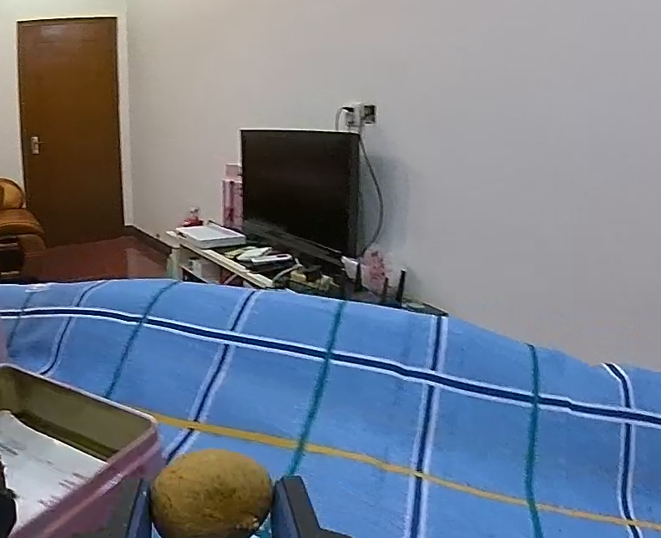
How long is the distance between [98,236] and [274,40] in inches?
108.38

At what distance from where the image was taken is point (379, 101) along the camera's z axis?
1.782 m

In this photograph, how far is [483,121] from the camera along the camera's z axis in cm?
145.1

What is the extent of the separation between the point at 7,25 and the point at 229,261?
324.8 cm

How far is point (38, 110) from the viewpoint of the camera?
363.2 centimetres

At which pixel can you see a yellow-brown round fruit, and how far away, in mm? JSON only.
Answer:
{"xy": [212, 513], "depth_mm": 99}

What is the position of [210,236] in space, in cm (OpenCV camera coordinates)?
(-54.3, -15.6, 231.0)

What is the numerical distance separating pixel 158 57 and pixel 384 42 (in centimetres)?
228.4

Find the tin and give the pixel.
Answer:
(118, 453)

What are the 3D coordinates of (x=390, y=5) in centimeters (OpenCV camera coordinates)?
(25.9, -94.1, 166.3)

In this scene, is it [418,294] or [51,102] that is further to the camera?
[51,102]

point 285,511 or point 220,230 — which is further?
point 220,230

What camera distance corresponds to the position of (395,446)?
317 mm

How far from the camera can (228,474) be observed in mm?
104

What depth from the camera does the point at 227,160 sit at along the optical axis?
2731 millimetres

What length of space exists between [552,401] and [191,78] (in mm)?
3113

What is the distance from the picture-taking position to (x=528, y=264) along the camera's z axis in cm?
138.4

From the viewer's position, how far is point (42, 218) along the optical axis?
383.4 cm

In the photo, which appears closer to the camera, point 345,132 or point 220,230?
point 345,132
